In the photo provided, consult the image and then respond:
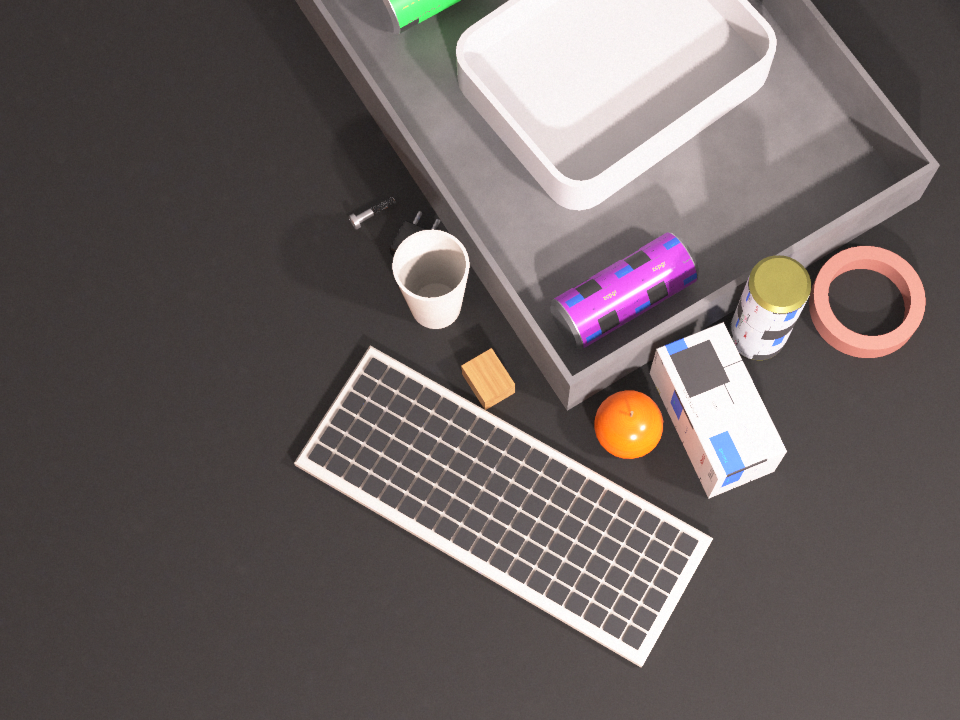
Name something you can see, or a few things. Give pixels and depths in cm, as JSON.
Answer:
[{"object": "can", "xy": [624, 290], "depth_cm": 142.7}, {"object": "bin", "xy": [608, 83], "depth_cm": 154.9}]

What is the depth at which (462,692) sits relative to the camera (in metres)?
1.369

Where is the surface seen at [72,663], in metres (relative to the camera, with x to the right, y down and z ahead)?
(-0.357, 0.266, 1.383)

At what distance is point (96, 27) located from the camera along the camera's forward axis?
1585mm

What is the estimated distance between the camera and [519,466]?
1418mm

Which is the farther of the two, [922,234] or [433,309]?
[922,234]

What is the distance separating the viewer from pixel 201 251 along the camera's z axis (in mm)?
1505

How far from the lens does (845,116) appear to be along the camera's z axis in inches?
60.48

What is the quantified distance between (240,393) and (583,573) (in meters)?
0.357

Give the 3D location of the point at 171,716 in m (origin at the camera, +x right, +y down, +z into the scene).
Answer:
(-0.267, 0.309, 1.367)

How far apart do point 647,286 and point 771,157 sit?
20.5 centimetres

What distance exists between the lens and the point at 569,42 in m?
1.564

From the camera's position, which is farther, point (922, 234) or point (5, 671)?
point (922, 234)

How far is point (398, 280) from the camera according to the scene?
4.542 ft

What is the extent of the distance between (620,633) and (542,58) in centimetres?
57.1

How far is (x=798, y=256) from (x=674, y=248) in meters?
0.113

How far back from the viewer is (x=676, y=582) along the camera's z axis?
1.383m
